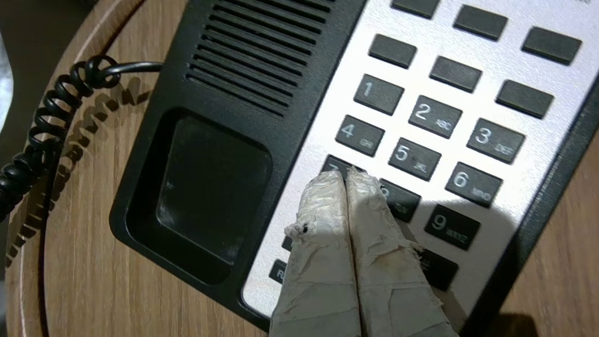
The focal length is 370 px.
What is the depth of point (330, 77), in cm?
13.0
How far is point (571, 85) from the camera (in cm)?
10.9
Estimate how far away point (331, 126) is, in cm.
13.0
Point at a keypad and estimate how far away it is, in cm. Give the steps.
Pixel: (435, 130)
Endpoints: (414, 108), (456, 125)
Apparent size = √((456 - 414)² + (125 - 108)²) = 45 px
Physical size ≈ 1.5 cm
Depth = focal length · physical size / apparent size = 370 · 1.5 / 45 = 12.3 cm
